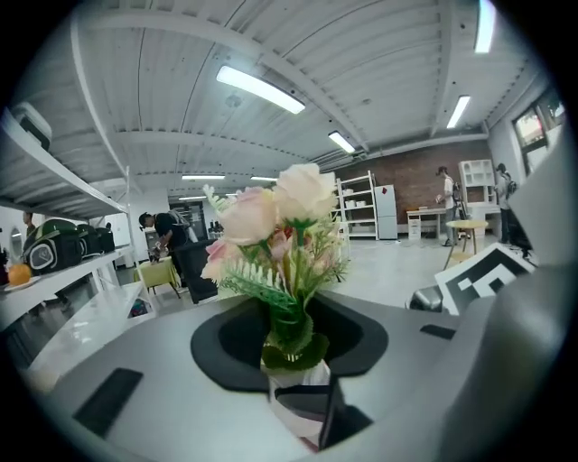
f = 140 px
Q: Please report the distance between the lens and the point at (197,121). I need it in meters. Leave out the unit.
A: 1.72
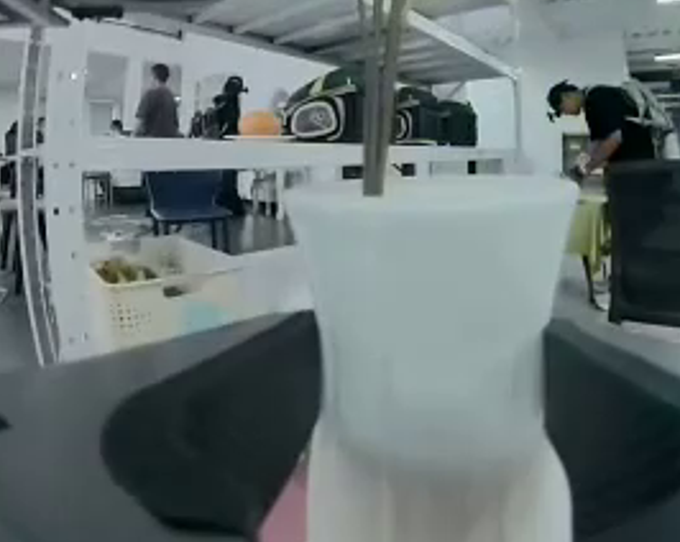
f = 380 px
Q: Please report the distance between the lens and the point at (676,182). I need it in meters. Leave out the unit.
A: 0.89
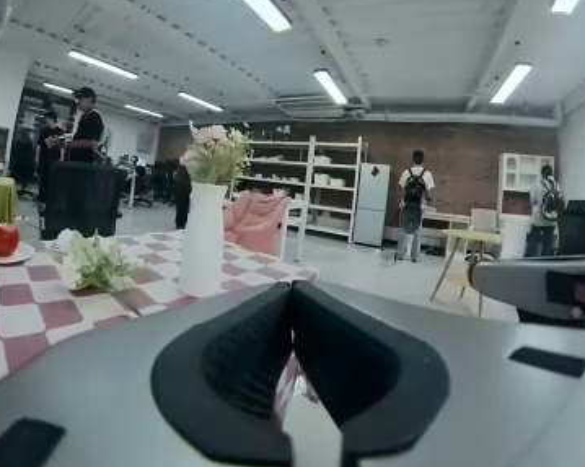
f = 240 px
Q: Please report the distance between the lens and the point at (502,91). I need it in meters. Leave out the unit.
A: 2.38
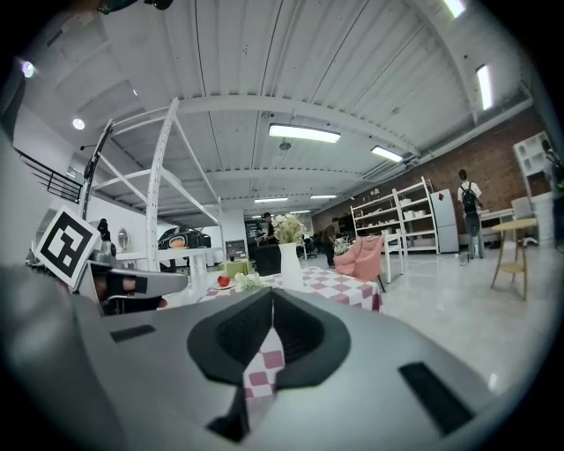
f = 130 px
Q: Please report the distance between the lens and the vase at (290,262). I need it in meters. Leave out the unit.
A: 0.53
